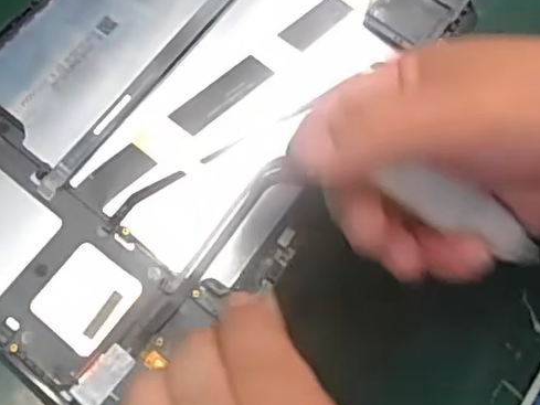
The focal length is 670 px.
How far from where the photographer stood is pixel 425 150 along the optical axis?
0.208m

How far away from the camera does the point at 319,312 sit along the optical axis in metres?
0.306

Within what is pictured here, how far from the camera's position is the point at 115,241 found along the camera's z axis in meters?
0.250

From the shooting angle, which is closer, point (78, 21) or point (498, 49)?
point (498, 49)

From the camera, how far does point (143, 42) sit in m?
0.274

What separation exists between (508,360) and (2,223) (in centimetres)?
21.0

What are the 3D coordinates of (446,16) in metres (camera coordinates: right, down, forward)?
(0.078, -0.084, 0.310)

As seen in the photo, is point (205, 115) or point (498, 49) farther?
point (205, 115)

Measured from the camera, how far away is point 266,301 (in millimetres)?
219

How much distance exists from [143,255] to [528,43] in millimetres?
150

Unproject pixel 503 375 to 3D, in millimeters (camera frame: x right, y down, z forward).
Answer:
(91, 68, 299)

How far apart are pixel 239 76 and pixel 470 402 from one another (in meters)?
0.159

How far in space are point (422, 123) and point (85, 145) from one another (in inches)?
4.88

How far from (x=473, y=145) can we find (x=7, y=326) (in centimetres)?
16.5

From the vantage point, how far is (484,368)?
301mm

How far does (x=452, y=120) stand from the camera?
8.02 inches

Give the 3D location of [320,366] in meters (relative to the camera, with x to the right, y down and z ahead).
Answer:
(0.019, 0.067, 0.298)

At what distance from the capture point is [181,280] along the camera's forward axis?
0.251 meters

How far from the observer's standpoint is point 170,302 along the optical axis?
24.7 cm

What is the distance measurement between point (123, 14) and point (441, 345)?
193mm
